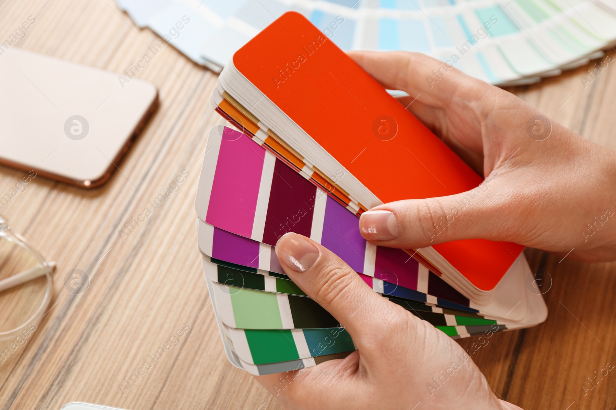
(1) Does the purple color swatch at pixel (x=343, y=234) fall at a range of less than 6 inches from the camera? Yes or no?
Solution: No.
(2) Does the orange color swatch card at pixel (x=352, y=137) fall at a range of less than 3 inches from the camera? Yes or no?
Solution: No.
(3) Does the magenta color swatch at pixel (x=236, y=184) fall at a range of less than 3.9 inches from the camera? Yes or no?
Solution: No.
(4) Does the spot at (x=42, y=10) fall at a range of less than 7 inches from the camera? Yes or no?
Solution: No.
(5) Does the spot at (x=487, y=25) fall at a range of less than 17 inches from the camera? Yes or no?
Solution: Yes.
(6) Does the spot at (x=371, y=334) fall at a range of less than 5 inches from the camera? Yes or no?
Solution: No.
